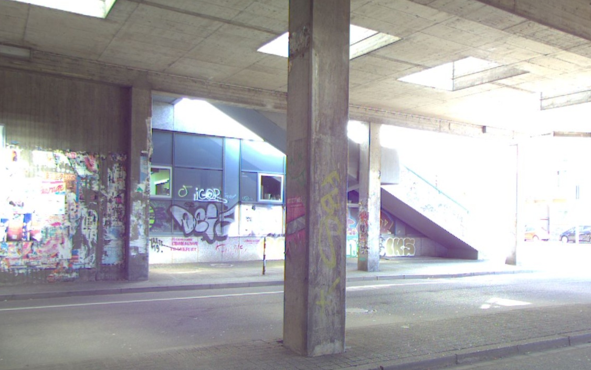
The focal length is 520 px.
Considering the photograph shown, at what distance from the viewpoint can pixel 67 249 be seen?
11.8 metres

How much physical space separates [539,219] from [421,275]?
152 feet

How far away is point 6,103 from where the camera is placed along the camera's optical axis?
11318mm

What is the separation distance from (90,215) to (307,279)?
842 centimetres

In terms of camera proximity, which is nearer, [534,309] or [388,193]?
[534,309]

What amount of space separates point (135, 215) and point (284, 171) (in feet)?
25.6

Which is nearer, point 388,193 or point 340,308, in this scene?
point 340,308

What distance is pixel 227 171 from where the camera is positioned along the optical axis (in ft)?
57.5

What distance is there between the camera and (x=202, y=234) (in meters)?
17.0

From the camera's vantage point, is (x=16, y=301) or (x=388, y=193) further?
(x=388, y=193)

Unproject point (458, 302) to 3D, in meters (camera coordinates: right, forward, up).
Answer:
(2.95, 9.18, -2.04)

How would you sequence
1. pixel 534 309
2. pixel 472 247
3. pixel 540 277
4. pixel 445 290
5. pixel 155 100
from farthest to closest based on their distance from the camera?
pixel 472 247 → pixel 155 100 → pixel 540 277 → pixel 445 290 → pixel 534 309

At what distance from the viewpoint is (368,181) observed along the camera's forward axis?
52.4 ft

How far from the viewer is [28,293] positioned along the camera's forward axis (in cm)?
1015

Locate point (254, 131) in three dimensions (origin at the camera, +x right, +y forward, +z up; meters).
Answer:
(-1.27, 16.39, 1.61)

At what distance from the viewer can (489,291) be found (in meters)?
10.7

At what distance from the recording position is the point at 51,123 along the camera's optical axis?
38.5ft

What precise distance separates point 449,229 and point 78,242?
13749 mm

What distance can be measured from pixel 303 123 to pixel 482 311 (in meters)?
4.34

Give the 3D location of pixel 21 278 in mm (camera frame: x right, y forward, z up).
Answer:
(-5957, 11312, -1953)

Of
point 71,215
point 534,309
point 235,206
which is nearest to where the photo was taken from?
point 534,309

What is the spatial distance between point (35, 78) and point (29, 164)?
1828 mm

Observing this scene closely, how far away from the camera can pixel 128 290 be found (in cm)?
1065
